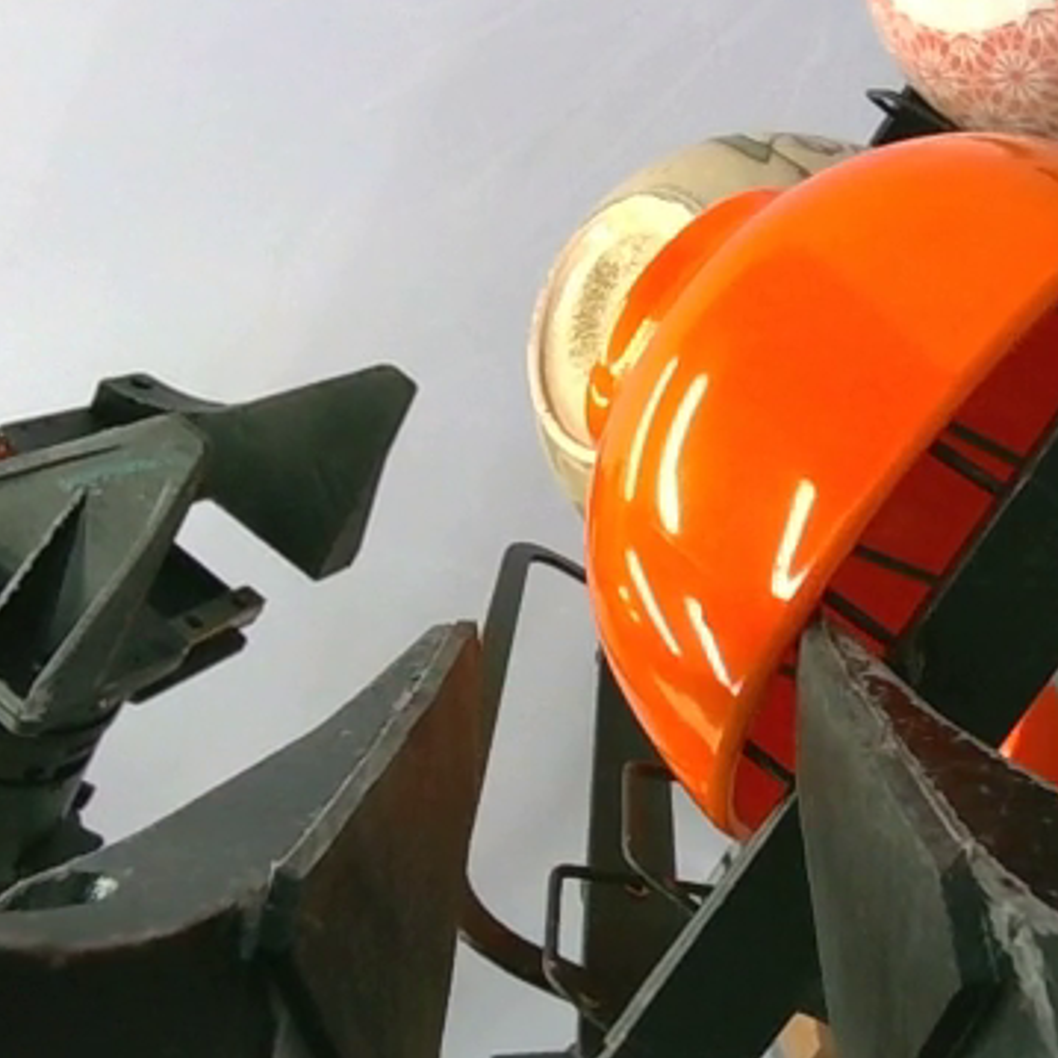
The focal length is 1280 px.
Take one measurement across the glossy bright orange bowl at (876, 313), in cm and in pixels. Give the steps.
Real size ≈ 8.4 cm
Edge pixels: (613, 671), (1006, 137)
Apparent size = √((1006 − 613)² + (671 − 137)²) = 663 px
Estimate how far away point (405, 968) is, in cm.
9.3
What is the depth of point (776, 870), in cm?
15.3
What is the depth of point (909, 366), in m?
0.137
